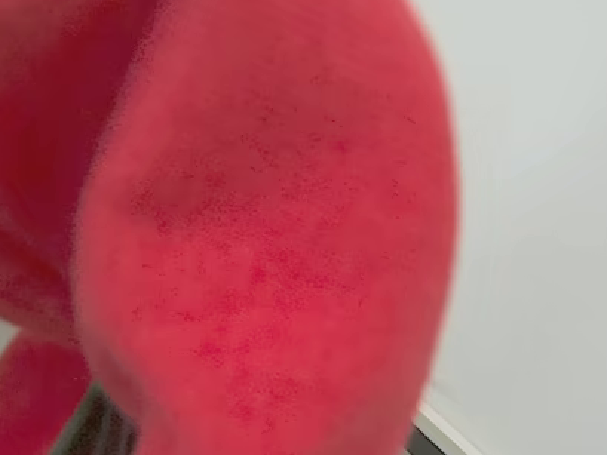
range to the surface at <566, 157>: 53.2 cm
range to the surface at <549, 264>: 54.4 cm
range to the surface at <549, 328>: 54.3 cm
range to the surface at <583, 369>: 52.8 cm
